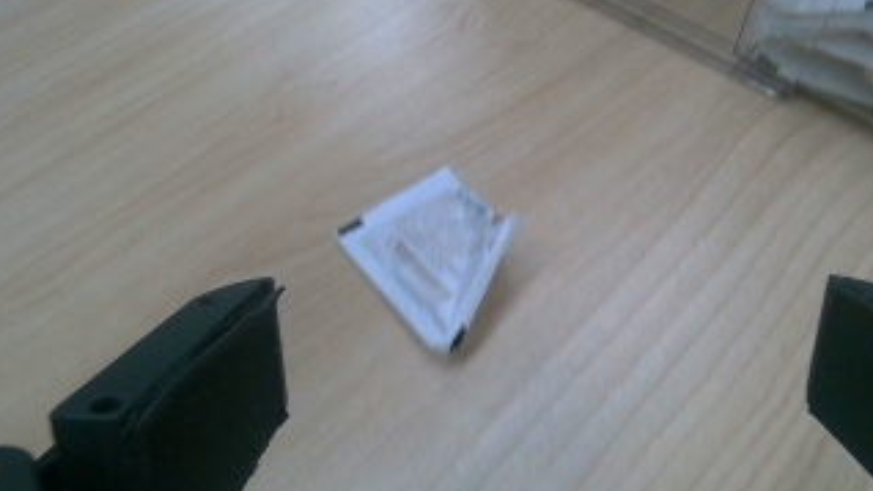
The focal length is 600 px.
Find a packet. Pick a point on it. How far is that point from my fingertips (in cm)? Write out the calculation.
Where the fingertips would meet: pixel (531, 308), depth ≈ 11.4 cm
Packet: pixel (429, 253), depth ≈ 20.9 cm
Ahead = object depth - fingertip depth = 20.9 - 11.4 = 9.5 cm
Right of the fingertips ≈ -2.8 cm
Down from the fingertips ≈ -1.3 cm
Total distance = sqrt(ahead^2 + right^2 + down^2) = sqrt(9.5^2 + (-2.8)^2 + (-1.3)^2) = 10.0 cm
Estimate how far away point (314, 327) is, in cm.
19.6
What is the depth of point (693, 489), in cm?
16.5
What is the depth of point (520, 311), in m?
0.197
